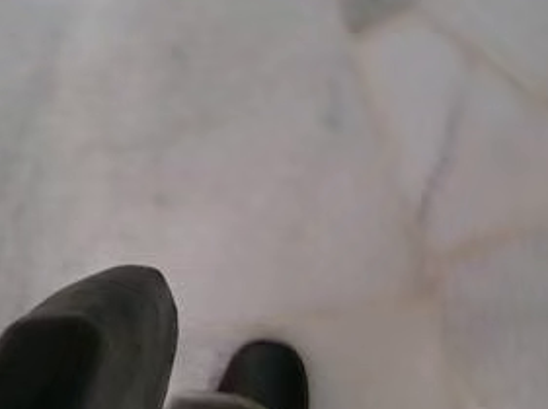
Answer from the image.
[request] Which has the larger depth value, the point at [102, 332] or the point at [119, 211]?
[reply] the point at [119, 211]
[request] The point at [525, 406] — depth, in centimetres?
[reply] about 60.7 cm
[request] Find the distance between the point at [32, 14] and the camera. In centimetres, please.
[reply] about 65.5 cm
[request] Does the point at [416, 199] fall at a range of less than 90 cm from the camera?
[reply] yes
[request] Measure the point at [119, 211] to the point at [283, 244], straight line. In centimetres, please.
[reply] about 13.7 cm
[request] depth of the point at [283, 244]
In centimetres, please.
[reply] about 63.0 cm
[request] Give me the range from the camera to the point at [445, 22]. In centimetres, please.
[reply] about 62.8 cm
